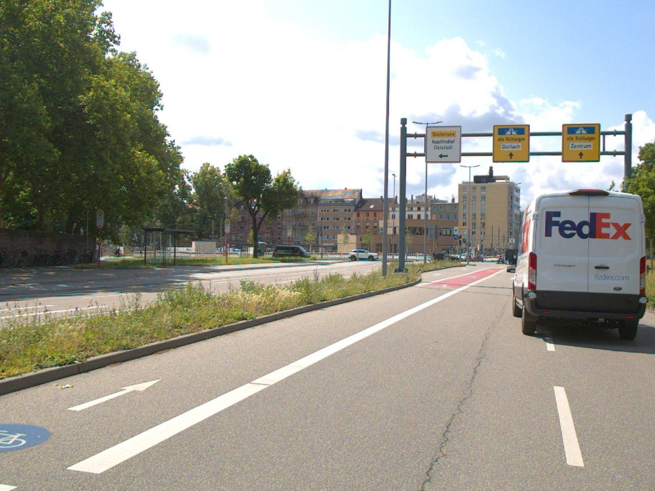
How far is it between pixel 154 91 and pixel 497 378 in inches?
2230

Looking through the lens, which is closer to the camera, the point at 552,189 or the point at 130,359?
the point at 130,359

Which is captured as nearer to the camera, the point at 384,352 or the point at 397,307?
the point at 384,352

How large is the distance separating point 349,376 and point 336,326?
15.3 ft

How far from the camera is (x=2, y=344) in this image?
7.56 meters

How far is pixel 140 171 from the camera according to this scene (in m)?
47.3

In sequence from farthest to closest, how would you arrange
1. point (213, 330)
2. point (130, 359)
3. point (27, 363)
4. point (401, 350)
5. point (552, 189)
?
point (552, 189) > point (213, 330) > point (401, 350) > point (130, 359) > point (27, 363)

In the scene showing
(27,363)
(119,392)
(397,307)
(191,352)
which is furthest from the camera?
(397,307)

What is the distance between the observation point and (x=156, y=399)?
6473 mm

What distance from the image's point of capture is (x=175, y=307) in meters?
12.9

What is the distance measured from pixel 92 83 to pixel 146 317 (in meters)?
29.6

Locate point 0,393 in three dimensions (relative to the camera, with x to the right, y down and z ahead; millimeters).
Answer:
(-2996, 1293, 6401)

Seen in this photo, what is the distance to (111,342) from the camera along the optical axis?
858cm

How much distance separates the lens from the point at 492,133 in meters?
33.4

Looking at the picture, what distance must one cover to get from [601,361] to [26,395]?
7270 mm

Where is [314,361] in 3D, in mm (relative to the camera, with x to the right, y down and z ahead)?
(-155, 1407, 8731)

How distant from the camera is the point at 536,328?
12.2 metres

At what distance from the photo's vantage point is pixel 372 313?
593 inches

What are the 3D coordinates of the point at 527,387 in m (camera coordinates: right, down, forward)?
(2.21, 1.49, 7.54)

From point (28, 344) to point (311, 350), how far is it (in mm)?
3571

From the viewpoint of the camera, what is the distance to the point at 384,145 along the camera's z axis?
2918 centimetres

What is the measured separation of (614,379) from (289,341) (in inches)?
182
